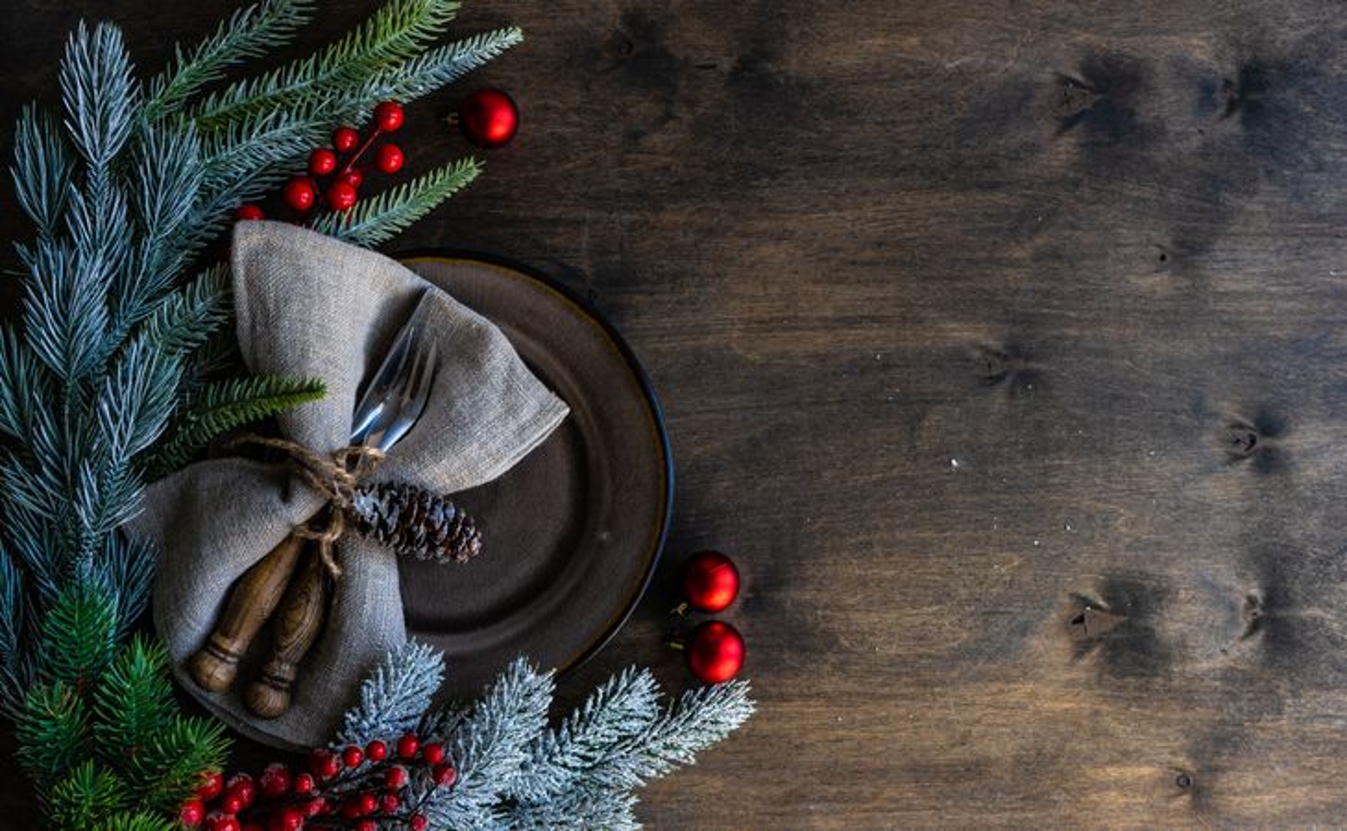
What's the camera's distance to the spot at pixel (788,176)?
100.8 cm
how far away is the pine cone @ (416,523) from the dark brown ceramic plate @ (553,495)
9.5 cm
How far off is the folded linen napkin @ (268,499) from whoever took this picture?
90.2 cm
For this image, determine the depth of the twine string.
89.9 cm
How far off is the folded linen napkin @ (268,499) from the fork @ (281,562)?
3.8 cm
